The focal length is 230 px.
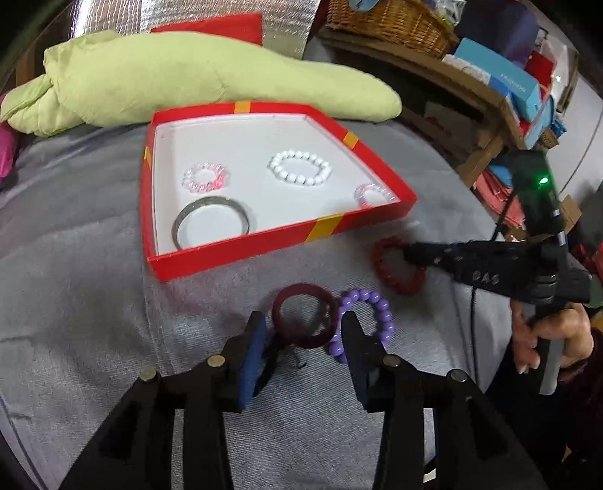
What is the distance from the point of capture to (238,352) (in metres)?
0.08

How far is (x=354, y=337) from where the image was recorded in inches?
3.81

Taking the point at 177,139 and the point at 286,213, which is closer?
the point at 286,213

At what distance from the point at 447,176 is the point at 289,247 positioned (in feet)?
1.40

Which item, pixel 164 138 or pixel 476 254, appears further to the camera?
pixel 164 138

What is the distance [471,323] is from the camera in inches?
7.46

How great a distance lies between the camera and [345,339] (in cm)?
10.3

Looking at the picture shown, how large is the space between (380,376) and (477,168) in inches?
29.84

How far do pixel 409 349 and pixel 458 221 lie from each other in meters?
0.25

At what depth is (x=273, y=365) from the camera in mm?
134

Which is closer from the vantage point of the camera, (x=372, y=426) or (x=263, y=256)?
(x=372, y=426)

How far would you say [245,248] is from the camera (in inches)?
6.35

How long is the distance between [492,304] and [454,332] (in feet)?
0.36

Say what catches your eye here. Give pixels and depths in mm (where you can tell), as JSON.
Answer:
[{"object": "white bead bracelet", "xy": [300, 167]}, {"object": "long green cushion", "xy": [188, 78], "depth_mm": 237}, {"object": "grey bangle", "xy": [211, 222]}, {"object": "wicker basket", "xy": [392, 19]}, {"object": "purple bead bracelet", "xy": [377, 305]}, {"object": "maroon bangle", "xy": [280, 301]}]

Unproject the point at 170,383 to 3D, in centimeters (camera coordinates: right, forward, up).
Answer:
(-4.7, 6.5, -4.5)

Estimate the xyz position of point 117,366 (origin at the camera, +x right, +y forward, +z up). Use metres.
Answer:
(-0.120, 0.102, -0.070)

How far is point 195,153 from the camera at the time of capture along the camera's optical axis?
231mm

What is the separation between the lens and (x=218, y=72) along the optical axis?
251mm
